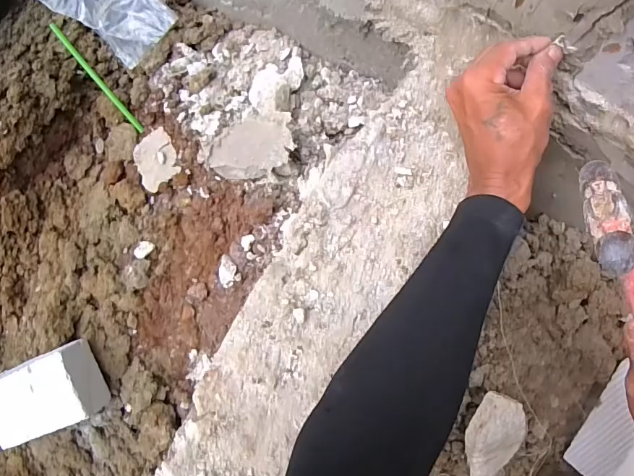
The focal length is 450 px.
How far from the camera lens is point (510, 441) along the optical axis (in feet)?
1.538

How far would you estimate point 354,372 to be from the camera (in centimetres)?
27.2

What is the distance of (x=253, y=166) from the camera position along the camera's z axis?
0.528 metres

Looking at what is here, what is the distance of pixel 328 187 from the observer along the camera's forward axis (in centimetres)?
38.0

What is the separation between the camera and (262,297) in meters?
0.374

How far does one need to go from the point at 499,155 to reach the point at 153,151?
0.470 metres

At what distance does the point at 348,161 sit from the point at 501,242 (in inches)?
5.84

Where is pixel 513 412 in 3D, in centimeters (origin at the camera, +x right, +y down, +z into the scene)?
(22.7, 20.5, 45.8)

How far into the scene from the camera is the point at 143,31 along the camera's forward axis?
530 mm

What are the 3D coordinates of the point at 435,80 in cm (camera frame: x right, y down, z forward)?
(10.2, -15.1, 39.1)

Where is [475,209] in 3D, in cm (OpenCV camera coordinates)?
(11.8, -2.4, 32.1)

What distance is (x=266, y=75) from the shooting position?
532mm

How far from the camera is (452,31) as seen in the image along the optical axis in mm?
385

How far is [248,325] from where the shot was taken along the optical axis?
0.371 m

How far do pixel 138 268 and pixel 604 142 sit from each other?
569 millimetres

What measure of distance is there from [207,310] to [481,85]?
1.318ft

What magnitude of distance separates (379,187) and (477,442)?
311 mm
